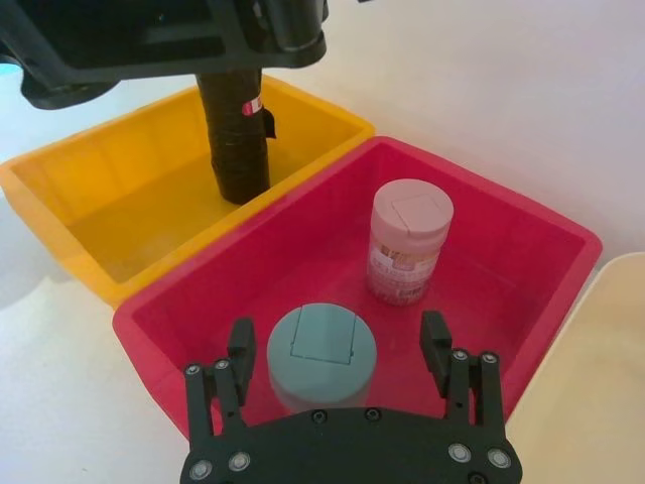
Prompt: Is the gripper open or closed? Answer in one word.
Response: Open

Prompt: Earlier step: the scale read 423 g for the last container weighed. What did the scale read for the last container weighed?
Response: 423 g

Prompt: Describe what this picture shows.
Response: A black robot gripper reaches over colourful plastic bins holding a few upright containers, against a pale background.

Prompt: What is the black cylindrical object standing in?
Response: The yellow bin

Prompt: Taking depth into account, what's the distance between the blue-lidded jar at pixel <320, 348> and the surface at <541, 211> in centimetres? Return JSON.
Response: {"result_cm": 17.9}

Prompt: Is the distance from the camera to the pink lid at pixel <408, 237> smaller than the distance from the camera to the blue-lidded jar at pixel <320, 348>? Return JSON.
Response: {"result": false}

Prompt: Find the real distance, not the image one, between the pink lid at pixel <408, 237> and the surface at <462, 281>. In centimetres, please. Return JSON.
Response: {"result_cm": 9.6}

